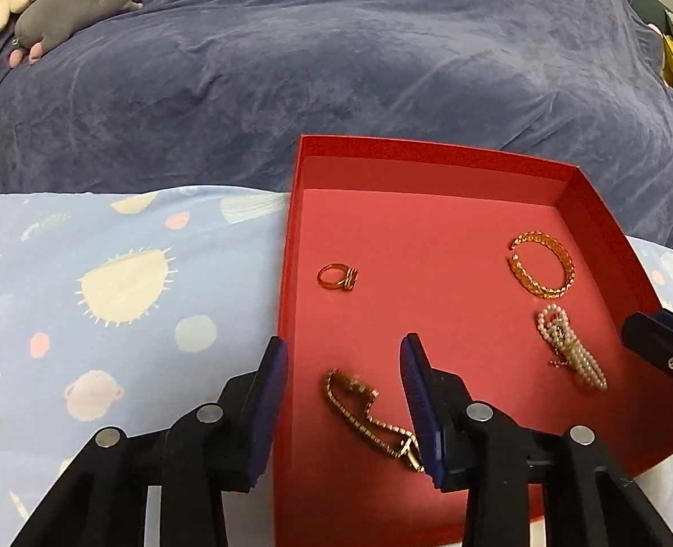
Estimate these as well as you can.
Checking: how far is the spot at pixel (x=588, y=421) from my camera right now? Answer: 16.4 cm
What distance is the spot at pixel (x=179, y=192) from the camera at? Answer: 25.0 cm
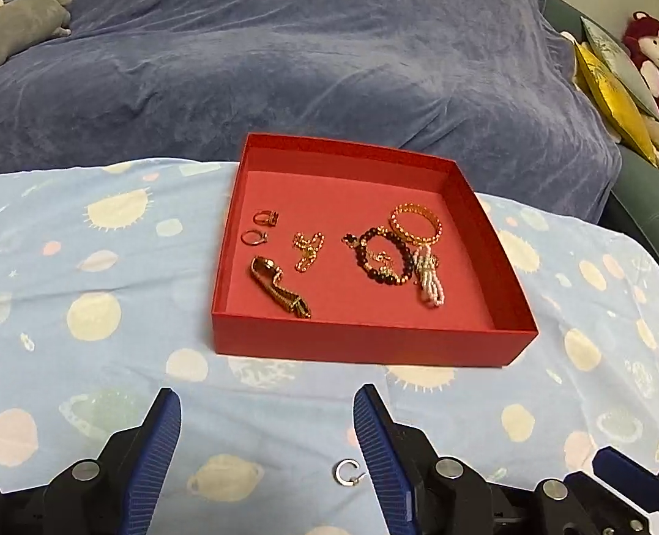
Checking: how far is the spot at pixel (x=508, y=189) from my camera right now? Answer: 93.6 cm
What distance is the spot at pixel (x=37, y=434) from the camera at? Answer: 17.4 cm
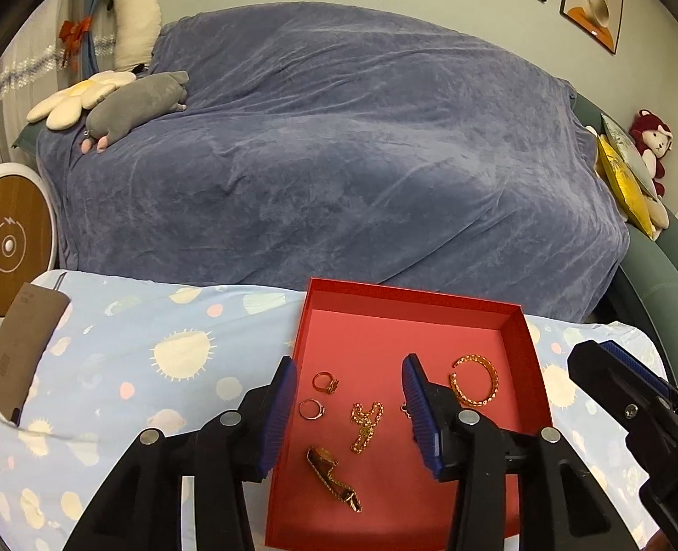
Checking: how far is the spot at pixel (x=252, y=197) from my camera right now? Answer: 67.4 cm
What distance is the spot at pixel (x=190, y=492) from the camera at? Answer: 16.1 cm
